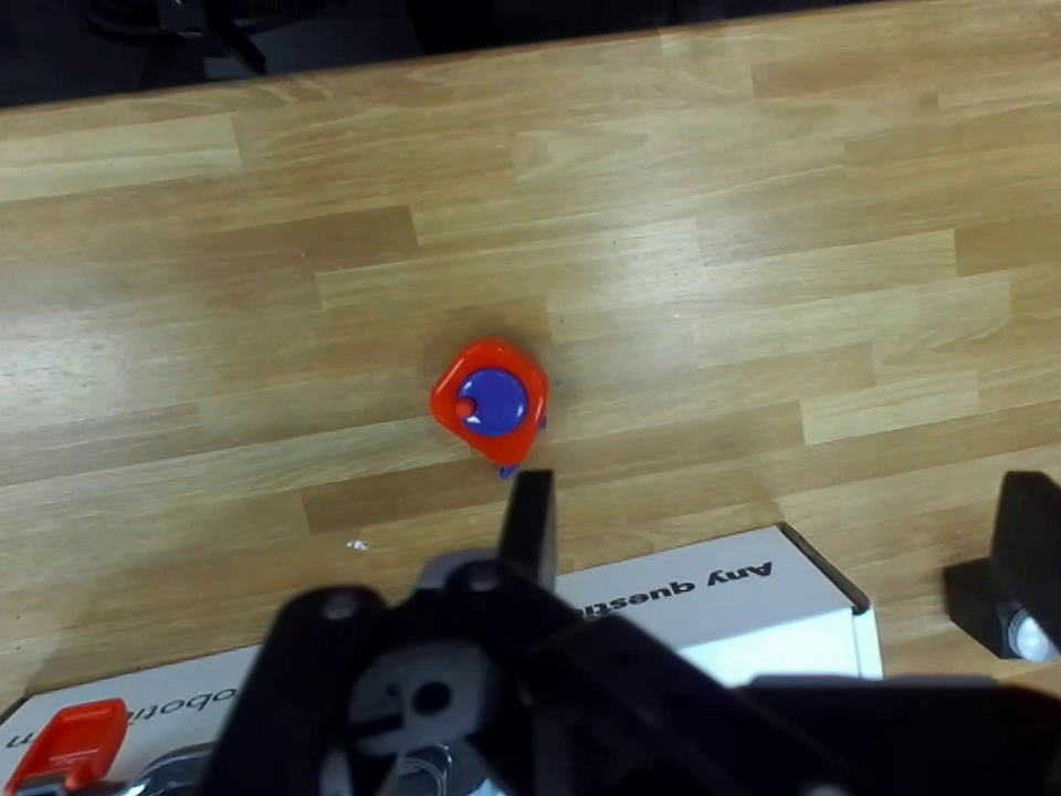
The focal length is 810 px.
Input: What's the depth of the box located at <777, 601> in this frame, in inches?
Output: 14.7in.
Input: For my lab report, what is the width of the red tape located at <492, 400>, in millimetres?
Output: 55mm.
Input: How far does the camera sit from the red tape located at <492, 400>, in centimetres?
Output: 39.7cm.
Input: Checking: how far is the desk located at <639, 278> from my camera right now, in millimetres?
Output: 429mm.
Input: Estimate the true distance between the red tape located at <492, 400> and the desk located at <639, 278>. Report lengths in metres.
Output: 0.102m.
